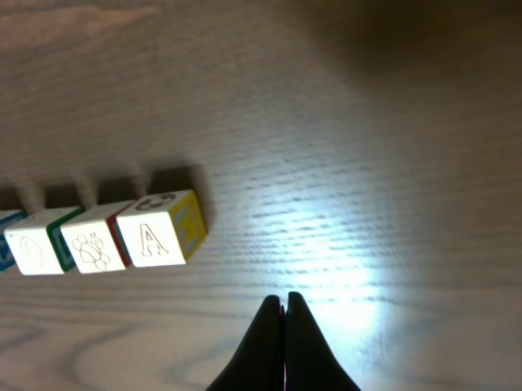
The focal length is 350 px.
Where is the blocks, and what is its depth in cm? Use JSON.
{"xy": [74, 236], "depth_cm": 18.4}
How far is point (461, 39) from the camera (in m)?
0.142
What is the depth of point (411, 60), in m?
0.148
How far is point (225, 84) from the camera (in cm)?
16.9
